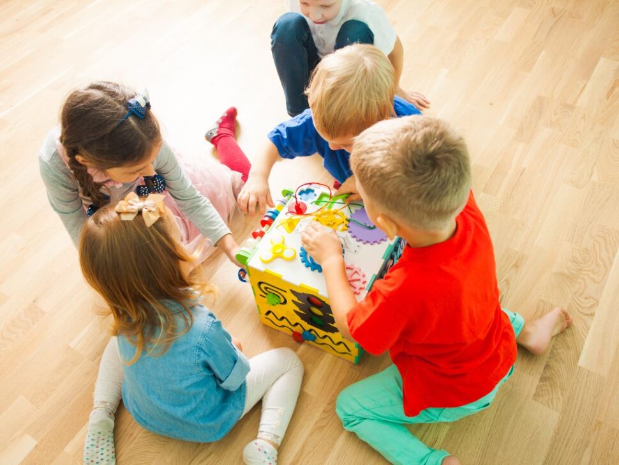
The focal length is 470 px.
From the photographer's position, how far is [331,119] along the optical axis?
902mm

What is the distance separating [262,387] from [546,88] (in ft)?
4.53

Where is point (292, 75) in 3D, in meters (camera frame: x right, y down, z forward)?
(-0.05, -0.47, 1.40)

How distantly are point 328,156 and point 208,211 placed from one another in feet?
1.12

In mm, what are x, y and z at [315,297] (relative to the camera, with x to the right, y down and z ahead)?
(12, 131, 952)

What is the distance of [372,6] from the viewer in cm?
131

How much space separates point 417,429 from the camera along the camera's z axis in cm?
102

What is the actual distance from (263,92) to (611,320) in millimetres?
1289

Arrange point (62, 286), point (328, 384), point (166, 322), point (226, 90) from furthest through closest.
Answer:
point (226, 90) > point (62, 286) > point (328, 384) > point (166, 322)

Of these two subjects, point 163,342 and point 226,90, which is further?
point 226,90

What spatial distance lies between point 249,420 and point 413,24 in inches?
62.9

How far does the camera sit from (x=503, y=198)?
4.51 ft

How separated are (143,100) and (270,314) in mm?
560

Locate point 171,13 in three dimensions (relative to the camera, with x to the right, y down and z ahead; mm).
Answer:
(-611, -969, 2080)

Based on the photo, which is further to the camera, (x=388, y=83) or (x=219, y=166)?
(x=219, y=166)

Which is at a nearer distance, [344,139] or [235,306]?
[344,139]

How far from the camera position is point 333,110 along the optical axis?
89 centimetres

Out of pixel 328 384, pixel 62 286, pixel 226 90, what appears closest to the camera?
pixel 328 384

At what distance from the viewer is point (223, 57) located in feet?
6.08

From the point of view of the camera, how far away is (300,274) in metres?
0.96

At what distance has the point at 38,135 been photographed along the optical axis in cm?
167

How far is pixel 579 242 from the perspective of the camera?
128cm

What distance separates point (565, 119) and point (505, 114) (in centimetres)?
19
